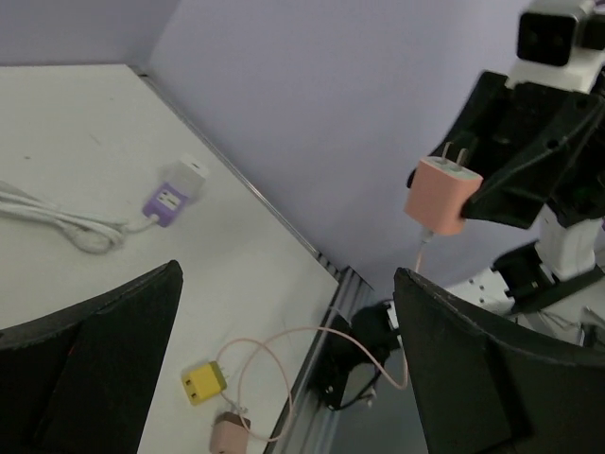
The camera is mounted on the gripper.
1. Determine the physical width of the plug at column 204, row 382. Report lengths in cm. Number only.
5.1
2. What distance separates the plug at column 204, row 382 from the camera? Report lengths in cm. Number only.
47.9
